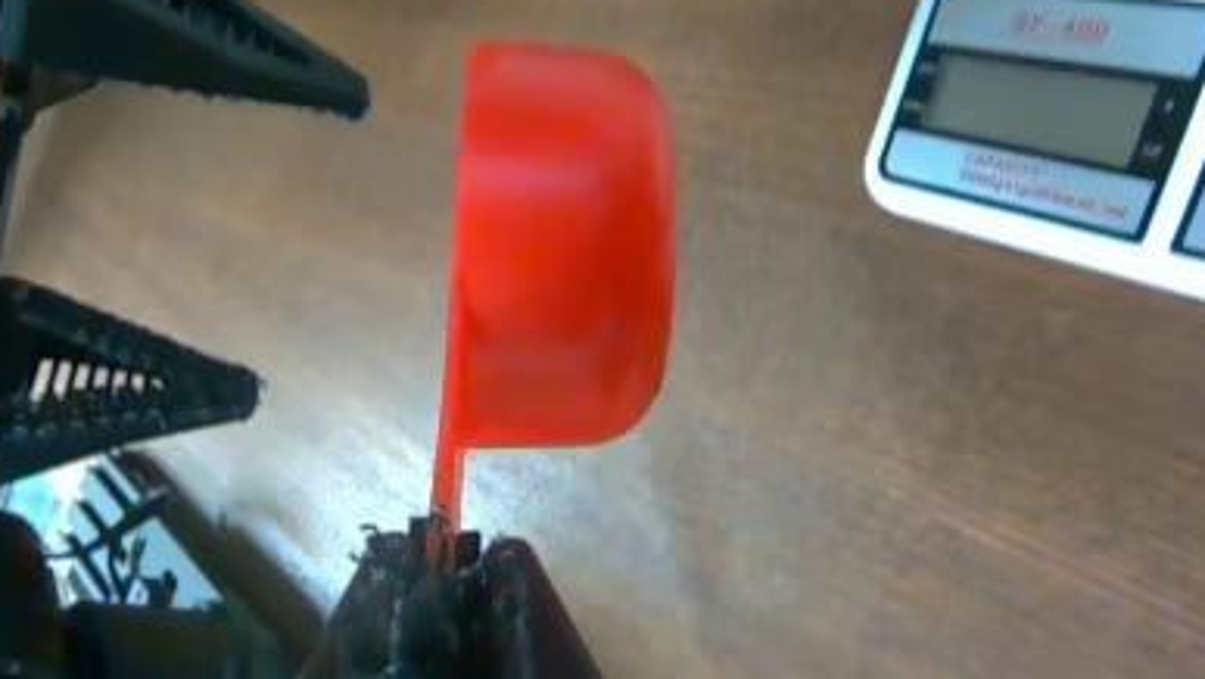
After a left-right mirror of this image, would the grey display sit in the left or right half?
(1) right
(2) left
(2)
Which way must the camera pan, right or left, for the grey display to leave the frame without ever passing the middle?
(1) left
(2) right
(1)
Sorting detections by x descending, would the white scale @ column 1178, row 113 come after or before an object sitting exactly at the image centre?
(1) after
(2) before
(2)
